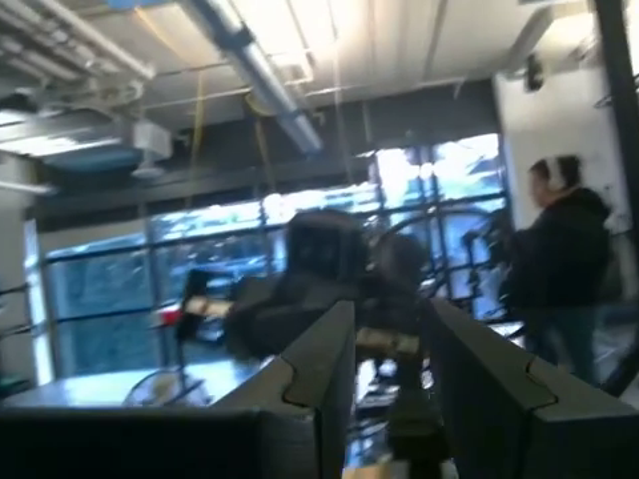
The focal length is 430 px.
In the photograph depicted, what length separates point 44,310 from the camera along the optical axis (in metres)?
5.032

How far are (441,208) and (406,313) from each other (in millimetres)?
4182

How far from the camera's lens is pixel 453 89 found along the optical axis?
4.422 metres

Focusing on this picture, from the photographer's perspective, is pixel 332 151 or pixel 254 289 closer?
pixel 254 289

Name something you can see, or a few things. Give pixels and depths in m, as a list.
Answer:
- person (569, 253): 1.974 m

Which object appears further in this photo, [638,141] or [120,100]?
[120,100]

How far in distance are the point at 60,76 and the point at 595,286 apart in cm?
418.4

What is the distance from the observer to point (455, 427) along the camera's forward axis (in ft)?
0.268

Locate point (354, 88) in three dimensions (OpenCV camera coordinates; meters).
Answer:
(0.365, -1.533, 4.373)

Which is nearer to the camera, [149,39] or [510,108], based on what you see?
[149,39]

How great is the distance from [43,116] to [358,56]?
2.780 metres

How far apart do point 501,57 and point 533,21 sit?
56.8cm

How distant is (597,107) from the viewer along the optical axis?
12.791 ft

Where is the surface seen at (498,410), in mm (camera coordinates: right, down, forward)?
(28, 26, 64)

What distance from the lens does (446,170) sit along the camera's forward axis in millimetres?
4333

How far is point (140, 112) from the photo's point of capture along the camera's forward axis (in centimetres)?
444.9

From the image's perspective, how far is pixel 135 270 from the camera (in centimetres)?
494.5

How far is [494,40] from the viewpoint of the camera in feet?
12.299
